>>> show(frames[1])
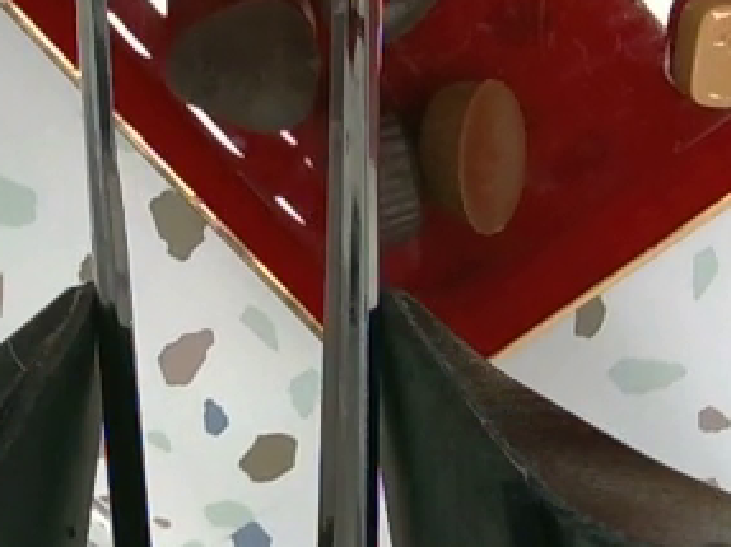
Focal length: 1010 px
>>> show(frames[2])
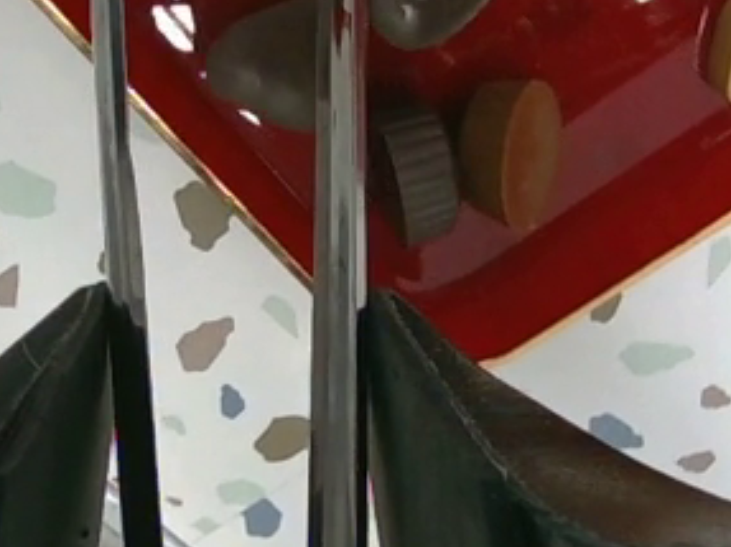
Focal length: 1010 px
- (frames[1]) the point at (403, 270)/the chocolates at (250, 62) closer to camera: The chocolates at (250, 62)
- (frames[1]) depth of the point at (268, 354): 0.277 meters
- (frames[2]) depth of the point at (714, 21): 0.240 meters
